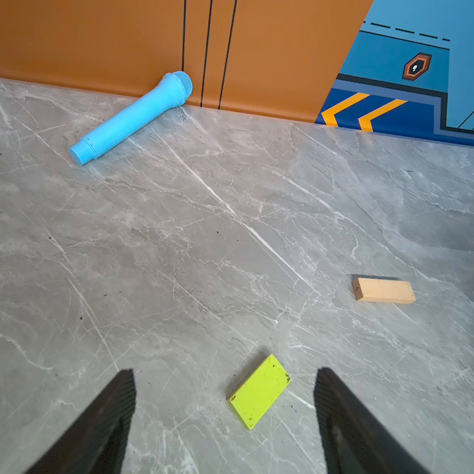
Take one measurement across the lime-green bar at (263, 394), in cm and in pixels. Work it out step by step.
Real size ≈ 3.3 cm
Edge pixels: (246, 379), (273, 403)
Size in pixels = √((273 − 246)² + (403 − 379)²) = 36 px
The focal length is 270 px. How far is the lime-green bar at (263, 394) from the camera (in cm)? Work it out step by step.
Distance from the camera = focal length × real size ÷ size in pixels = 270 × 3.3 ÷ 36 = 24.8 cm
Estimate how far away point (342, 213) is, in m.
0.413
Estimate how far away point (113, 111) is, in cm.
43.9
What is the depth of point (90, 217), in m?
0.335
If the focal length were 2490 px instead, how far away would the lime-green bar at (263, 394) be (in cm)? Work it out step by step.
Distance from the camera = focal length × real size ÷ size in pixels = 2490 × 3.3 ÷ 36 = 228.2 cm
